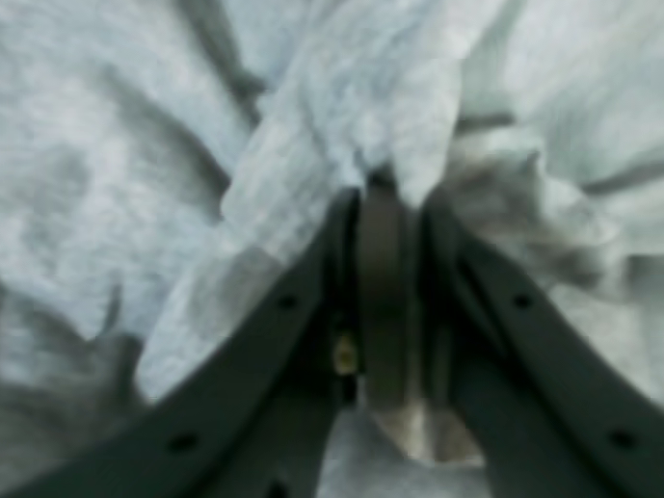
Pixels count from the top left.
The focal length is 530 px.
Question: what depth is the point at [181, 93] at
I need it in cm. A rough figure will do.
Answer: Somewhere near 14 centimeters.

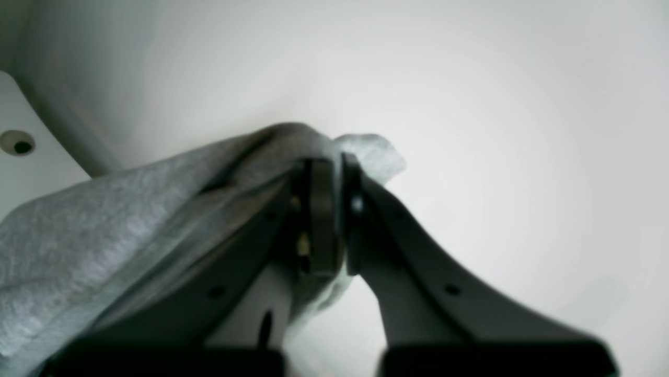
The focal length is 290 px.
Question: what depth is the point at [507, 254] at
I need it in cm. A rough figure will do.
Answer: Somewhere near 52 centimeters.

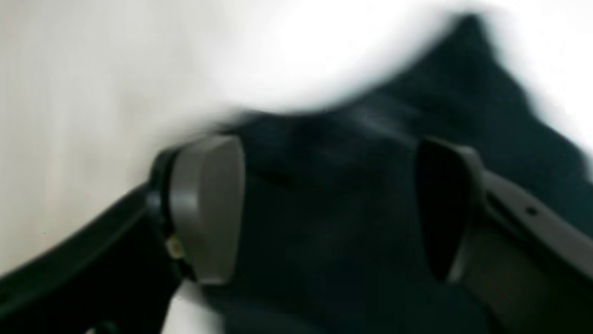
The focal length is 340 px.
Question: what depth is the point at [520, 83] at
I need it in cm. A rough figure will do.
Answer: Somewhere near 21 centimeters.

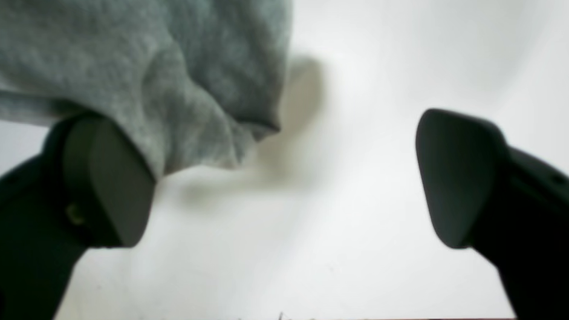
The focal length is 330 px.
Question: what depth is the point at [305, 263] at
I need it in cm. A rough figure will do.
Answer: Somewhere near 20 centimeters.

